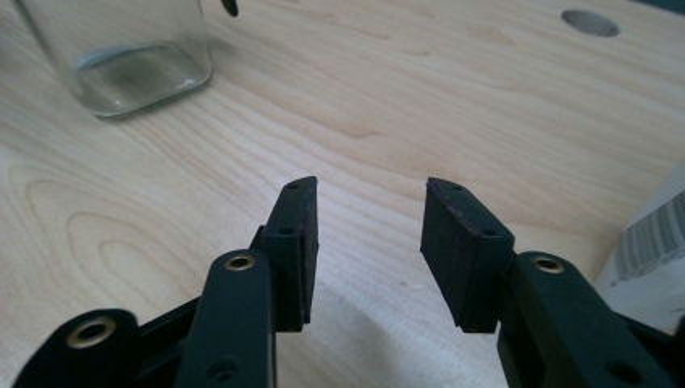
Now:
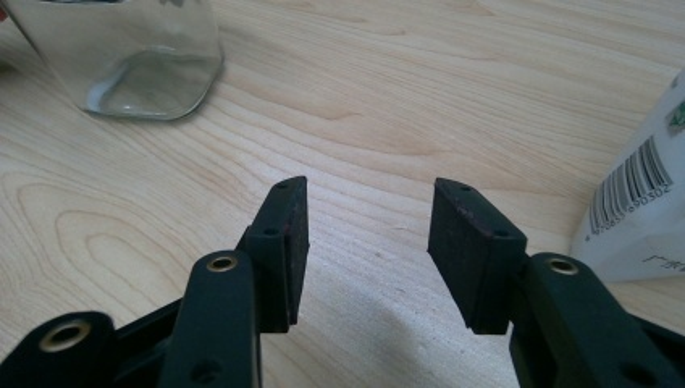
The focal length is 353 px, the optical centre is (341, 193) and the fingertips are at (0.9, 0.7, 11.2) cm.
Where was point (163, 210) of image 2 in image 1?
[182, 220]
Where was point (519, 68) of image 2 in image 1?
[539, 101]
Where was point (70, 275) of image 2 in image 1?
[82, 283]
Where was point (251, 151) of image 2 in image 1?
[273, 164]
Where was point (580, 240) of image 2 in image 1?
[604, 283]
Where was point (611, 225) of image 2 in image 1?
[641, 274]
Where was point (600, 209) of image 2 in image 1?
[627, 255]
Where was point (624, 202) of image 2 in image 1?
[655, 253]
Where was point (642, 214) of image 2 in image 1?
[676, 268]
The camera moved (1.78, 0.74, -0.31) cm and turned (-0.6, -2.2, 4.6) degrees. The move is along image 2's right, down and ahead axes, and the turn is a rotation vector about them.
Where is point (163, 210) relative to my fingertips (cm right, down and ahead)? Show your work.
Same point in image 1: (182, 220)
Lens distortion: small
Corrected for the turn = (182, 220) rotated by (0.6, 2.2, -4.6) degrees = (201, 228)
Parallax in x = 201 - 163 = 38 px
Pixels from centre = 201 - 341 = -140 px
Depth = (focal length * move right - pixels from centre * move ahead) / parallax = (353 * 1.78 - (-140) * (-0.31)) / 38 = (628.34 - 43.4) / 38 = 584.94 / 38 = 15.4 cm
Right of the camera = (x - centre x) * depth / focal length = (163 - 341) * 15.4 / 353 = -7.8 cm
Down from the camera = (y - centre y) * depth / focal length = (210 - 193) * 15.4 / 353 = 0.7 cm
From the fingertips = (right, down, depth) - fingertips = (-7.8, 0.7, 15.4) - (0.9, 0.7, 11.2) = (-8.7, 0.0, 4.2) cm
Would closing now pinch that exact spot? no
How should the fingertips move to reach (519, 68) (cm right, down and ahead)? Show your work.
Same point in image 1: (539, 101)
Lens distortion: small
Corrected for the turn = (539, 101) rotated by (0.6, 2.2, -4.6) degrees = (549, 78)
Parallax in x = 549 - 519 = 30 px
Pixels from centre = 549 - 341 = 208 px
Depth = (focal length * move right - pixels from centre * move ahead) / parallax = (353 * 1.78 - 208 * (-0.31)) / 30 = (628.34 - (-64.48)) / 30 = 692.82 / 30 = 23.1 cm
Right of the camera = (x - centre x) * depth / focal length = (519 - 341) * 23.1 / 353 = 11.6 cm
Down from the camera = (y - centre y) * depth / focal length = (68 - 193) * 23.1 / 353 = -8.2 cm
From the fingertips = (right, down, depth) - fingertips = (11.6, -8.2, 23.1) - (0.9, 0.7, 11.2) = (10.7, -8.9, 11.9) cm
Would closing now pinch that exact spot? no
